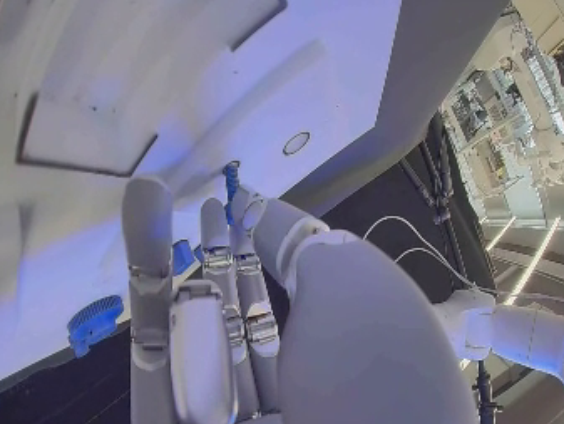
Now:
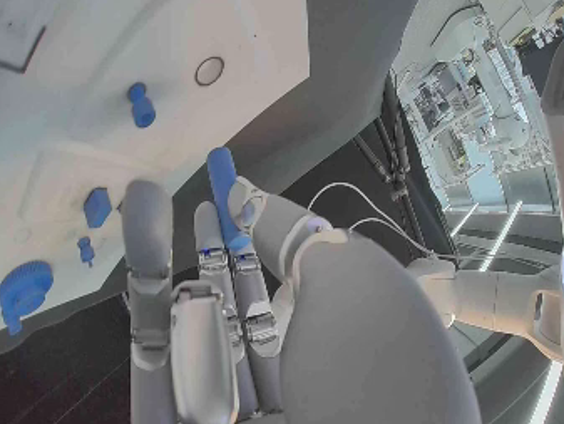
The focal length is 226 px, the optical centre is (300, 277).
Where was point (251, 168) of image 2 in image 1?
[308, 199]
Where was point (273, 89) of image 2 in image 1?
[342, 142]
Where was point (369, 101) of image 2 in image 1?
[418, 132]
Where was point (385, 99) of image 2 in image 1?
[431, 125]
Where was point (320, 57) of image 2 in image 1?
[386, 111]
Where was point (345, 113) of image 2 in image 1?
[396, 144]
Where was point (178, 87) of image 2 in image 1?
[267, 160]
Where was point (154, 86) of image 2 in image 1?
[247, 161]
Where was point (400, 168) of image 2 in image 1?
[444, 192]
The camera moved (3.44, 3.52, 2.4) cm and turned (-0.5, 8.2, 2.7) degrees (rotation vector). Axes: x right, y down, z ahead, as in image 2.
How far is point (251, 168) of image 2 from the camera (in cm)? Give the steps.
Match in image 1: (308, 199)
Lens distortion: too large to triangulate
Depth by eye ≈ 35.2 cm
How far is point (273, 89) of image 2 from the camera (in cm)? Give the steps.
Match in image 1: (342, 142)
Lens distortion: too large to triangulate
Depth by eye ≈ 19.9 cm
